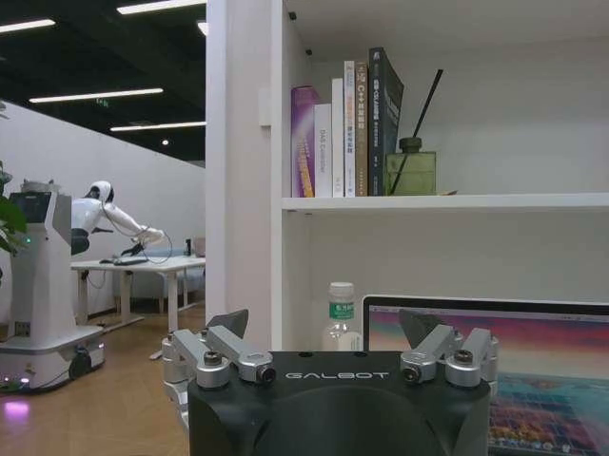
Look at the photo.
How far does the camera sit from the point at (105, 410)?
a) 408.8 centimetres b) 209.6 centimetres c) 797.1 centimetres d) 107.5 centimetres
b)
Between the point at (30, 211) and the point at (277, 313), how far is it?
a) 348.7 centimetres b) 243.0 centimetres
b)
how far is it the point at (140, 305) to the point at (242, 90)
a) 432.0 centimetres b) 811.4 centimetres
a)
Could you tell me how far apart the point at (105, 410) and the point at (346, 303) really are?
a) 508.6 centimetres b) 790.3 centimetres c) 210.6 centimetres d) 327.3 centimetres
c)
